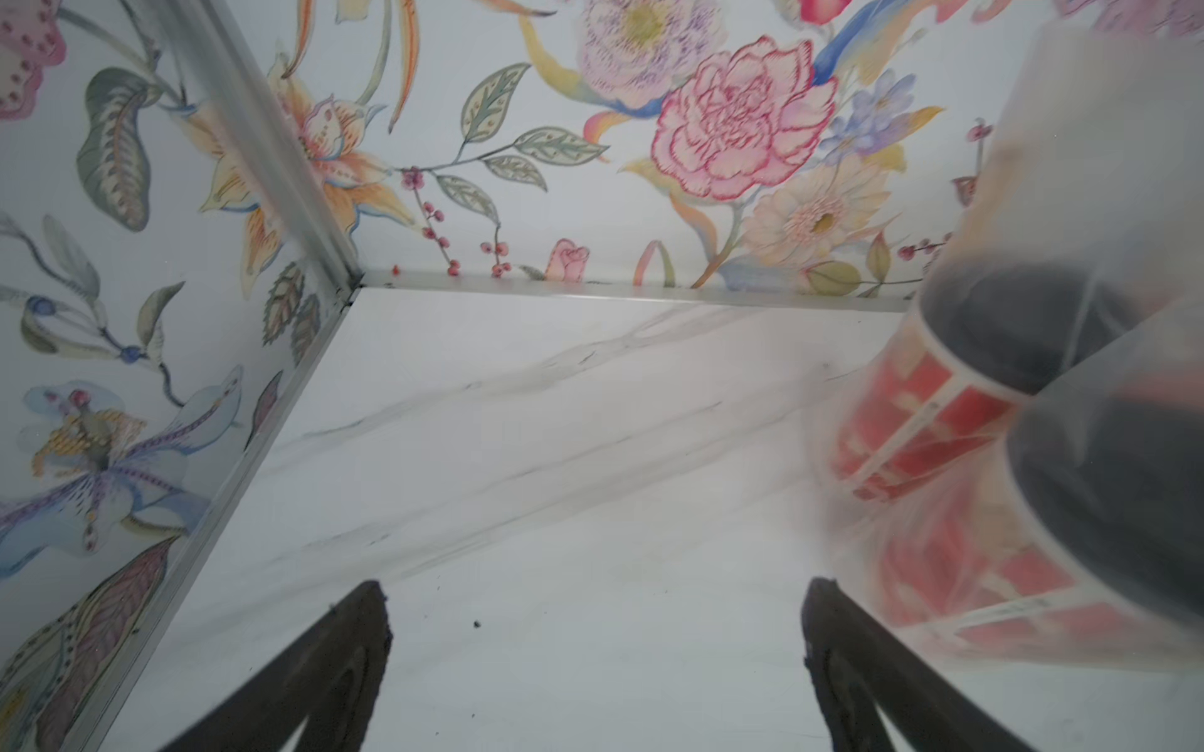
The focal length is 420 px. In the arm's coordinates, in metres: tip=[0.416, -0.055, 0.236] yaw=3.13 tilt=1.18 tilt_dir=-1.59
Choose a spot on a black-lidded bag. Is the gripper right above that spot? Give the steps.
Black-lidded bag: at (977, 423)
Spot straight below the gripper: (589, 697)
Gap right in the picture ≈ 0.203 m
Gap up in the picture ≈ 0.098 m
Picture right, in the arm's axes = (cos(yaw), sin(yaw)) = (cos(3.13), sin(3.13)) = (-1.000, 0.012)
Picture up, in the arm's axes = (-sin(yaw), cos(yaw)) = (-0.012, -1.000)
Move = gap right · picture right + gap up · picture up = 0.203 · (-1.000, 0.012) + 0.098 · (-0.012, -1.000) = (-0.204, -0.096) m
Target = tip + move = (0.416, -0.055) + (-0.204, -0.096) = (0.212, -0.151) m
Distance to move = √((-0.204)² + (-0.096)²) = 0.225 m
Lined up (within 0.02 m)? 0.225 ≥ 0.02, so no
